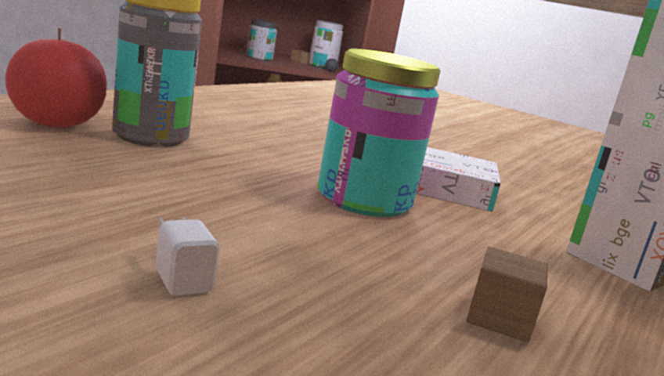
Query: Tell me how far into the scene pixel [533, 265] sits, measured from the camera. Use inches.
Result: approx. 13.1 in
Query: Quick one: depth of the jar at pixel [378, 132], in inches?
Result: approx. 17.1 in
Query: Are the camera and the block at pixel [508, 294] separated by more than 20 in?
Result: nope
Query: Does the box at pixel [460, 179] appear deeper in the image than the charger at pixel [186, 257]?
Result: yep
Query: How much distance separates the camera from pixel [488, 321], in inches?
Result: approx. 12.8 in
